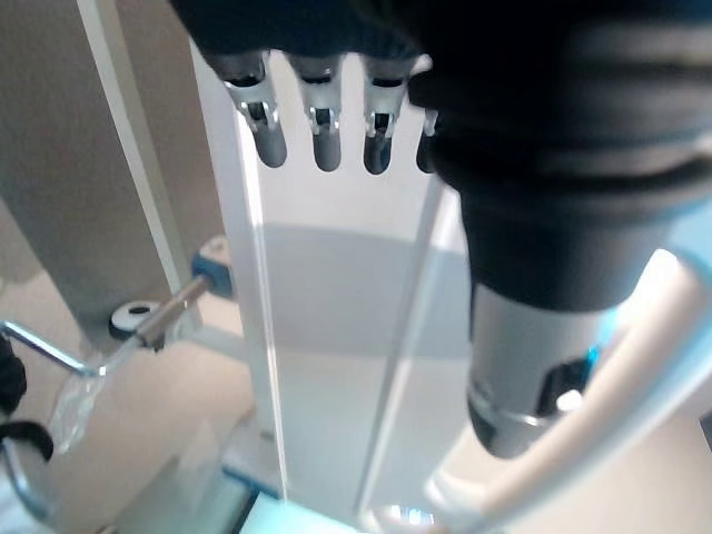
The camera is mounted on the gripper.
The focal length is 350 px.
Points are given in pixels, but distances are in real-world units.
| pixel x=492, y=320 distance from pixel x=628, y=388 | 7.5 inches |
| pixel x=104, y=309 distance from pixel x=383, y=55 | 30.6 inches |
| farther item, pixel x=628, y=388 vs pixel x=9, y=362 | pixel x=9, y=362 |
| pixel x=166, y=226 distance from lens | 23.3 inches |
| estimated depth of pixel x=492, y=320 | 3.0 inches |
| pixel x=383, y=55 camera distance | 3.2 inches |
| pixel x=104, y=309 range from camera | 26.3 inches |
